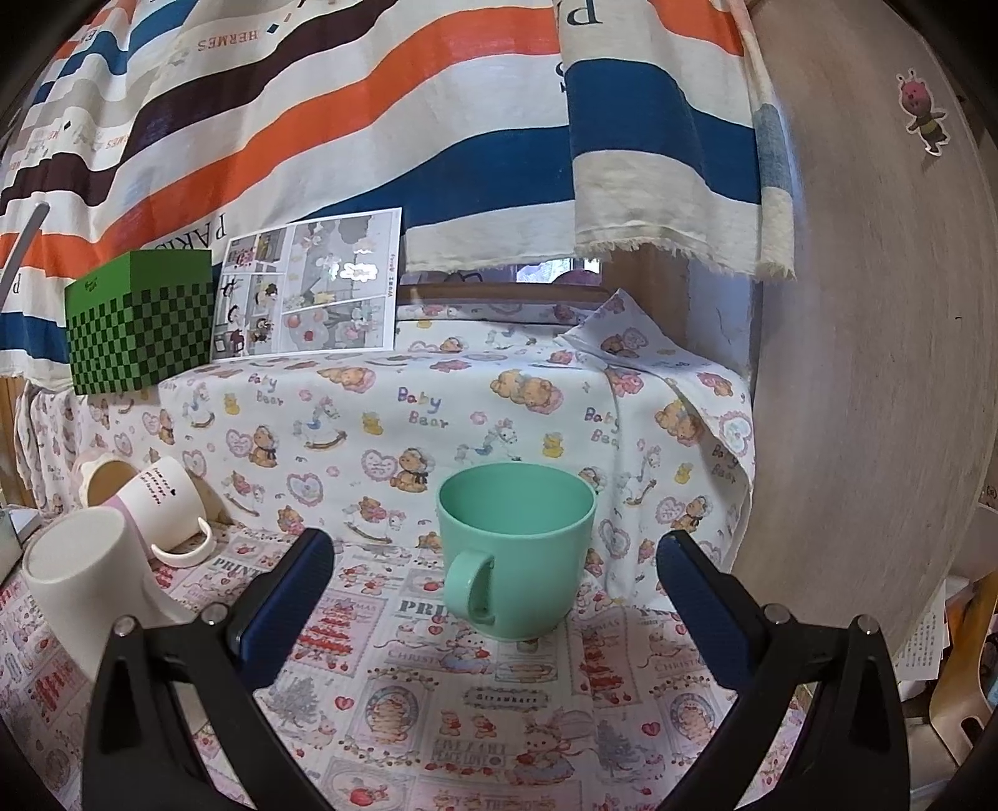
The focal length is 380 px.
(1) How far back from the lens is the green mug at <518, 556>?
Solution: 17.6 cm
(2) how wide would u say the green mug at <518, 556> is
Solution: 7.8 cm
